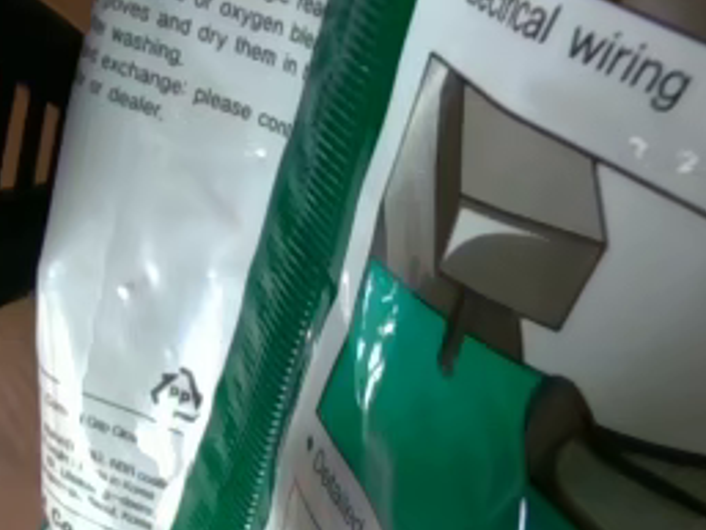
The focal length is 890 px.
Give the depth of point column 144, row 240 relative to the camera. About 119 mm.
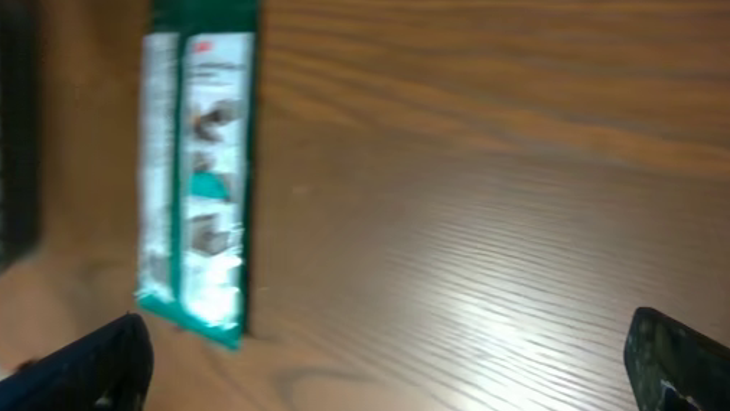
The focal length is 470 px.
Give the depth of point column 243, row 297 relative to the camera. About 401 mm.
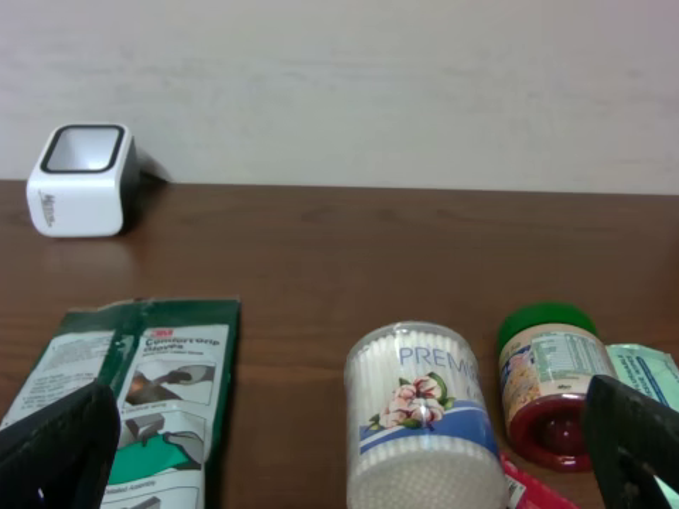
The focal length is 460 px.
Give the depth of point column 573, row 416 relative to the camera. About 242 mm.
